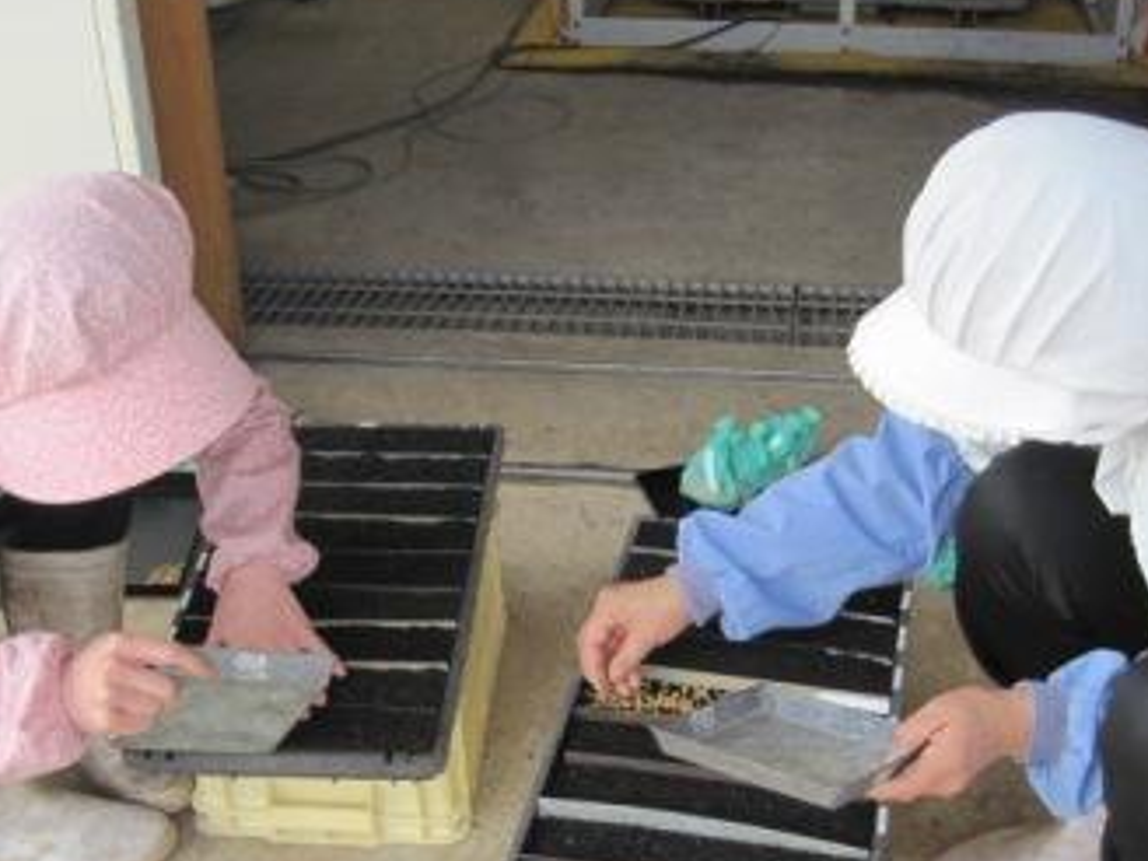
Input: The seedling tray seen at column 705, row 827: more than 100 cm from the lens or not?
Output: yes
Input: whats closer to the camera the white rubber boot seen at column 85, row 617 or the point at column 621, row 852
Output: That's the point at column 621, row 852.
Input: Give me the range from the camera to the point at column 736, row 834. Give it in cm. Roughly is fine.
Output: Approximately 220 cm.
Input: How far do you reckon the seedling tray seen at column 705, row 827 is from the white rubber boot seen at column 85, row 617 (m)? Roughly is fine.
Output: Around 0.72 m, point to point.
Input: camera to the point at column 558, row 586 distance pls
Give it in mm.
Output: Maybe 2813 mm.
